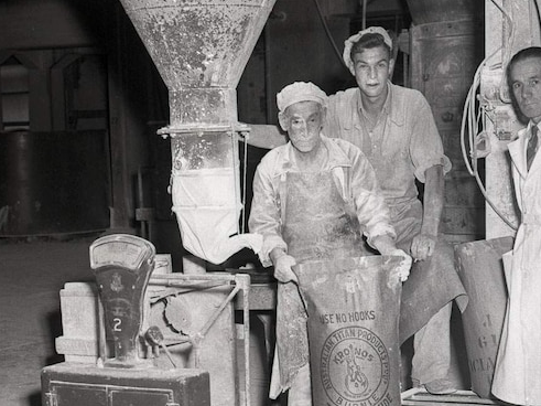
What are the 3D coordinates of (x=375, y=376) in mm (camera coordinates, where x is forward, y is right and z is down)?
(4154, 423, 703)

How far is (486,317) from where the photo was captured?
469 centimetres

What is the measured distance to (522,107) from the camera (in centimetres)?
425

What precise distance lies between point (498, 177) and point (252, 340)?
399 cm

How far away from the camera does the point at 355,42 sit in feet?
16.4

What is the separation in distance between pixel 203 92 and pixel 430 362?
5.51 feet

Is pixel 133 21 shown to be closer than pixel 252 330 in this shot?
Yes

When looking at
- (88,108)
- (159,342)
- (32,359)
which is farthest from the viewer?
(88,108)

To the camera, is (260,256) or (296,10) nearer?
(260,256)

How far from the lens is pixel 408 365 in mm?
6617

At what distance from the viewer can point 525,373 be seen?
4.16m

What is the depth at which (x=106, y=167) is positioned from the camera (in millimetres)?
16670

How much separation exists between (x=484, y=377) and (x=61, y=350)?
2.15 meters

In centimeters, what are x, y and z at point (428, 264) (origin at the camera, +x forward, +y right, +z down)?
(484, 74, 29)

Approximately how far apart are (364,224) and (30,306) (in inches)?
241

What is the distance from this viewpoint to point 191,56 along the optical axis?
183 inches

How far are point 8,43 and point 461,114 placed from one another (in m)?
9.51

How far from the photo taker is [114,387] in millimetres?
4006

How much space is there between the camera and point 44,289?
11.1 metres

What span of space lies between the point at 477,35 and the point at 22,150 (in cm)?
913

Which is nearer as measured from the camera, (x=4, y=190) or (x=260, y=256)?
(x=260, y=256)

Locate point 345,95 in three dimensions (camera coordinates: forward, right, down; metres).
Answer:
(5.22, 0.38, -0.54)

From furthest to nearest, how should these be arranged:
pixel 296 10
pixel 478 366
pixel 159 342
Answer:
pixel 296 10, pixel 478 366, pixel 159 342
